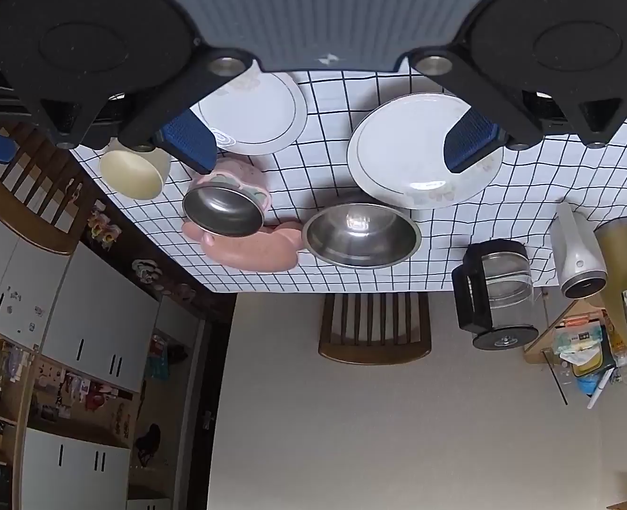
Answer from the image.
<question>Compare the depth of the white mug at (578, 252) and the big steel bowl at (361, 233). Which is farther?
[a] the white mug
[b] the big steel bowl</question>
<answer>b</answer>
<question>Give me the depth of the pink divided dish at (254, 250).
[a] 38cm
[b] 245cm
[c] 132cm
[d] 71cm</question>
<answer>d</answer>
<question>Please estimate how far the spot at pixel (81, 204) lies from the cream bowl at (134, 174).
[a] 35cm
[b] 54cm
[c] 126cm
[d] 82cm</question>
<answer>b</answer>
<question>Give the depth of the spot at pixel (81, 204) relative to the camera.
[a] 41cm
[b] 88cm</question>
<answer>b</answer>
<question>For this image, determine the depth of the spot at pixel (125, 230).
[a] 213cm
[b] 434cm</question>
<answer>a</answer>
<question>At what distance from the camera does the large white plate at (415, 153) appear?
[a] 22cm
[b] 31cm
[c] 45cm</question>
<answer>c</answer>
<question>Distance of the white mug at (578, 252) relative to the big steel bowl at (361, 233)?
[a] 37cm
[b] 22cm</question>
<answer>a</answer>
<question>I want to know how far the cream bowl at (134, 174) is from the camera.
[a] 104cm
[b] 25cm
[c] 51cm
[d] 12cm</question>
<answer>c</answer>
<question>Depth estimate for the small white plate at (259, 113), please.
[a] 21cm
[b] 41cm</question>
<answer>b</answer>
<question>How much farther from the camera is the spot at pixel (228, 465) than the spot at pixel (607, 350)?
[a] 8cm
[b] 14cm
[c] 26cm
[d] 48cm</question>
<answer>d</answer>
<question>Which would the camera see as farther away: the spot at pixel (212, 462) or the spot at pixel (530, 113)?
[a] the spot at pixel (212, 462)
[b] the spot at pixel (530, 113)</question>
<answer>a</answer>
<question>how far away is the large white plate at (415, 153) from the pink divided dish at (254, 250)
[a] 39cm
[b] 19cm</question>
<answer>a</answer>
